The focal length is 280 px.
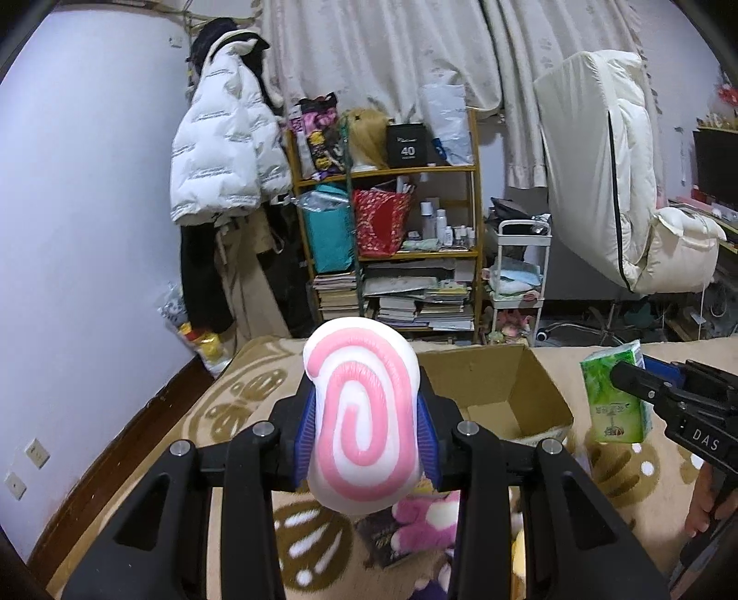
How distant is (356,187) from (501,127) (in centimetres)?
72.4

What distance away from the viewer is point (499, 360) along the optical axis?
0.343m

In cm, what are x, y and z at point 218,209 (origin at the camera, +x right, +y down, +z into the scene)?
(-43.0, -27.1, 73.0)

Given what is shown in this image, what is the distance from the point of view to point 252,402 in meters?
0.453

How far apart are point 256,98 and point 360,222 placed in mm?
642

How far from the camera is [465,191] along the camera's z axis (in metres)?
1.142

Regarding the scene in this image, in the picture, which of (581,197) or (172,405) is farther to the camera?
(172,405)

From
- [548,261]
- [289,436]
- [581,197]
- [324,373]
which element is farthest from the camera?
[548,261]

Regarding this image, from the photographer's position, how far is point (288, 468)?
62mm

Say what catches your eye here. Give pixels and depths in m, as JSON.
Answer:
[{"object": "cardboard box", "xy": [503, 393], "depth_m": 0.365}, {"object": "swirl cushion", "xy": [365, 416], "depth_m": 0.099}]

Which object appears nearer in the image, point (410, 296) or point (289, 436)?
point (289, 436)

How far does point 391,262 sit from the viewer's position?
1156 millimetres

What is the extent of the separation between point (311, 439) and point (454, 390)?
318mm

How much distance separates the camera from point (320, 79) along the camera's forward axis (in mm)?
957

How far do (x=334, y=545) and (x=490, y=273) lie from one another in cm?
97.1

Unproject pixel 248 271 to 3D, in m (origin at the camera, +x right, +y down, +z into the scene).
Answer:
(-0.466, -0.119, 1.075)

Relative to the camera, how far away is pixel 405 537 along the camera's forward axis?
19.4 cm

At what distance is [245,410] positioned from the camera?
0.435 m
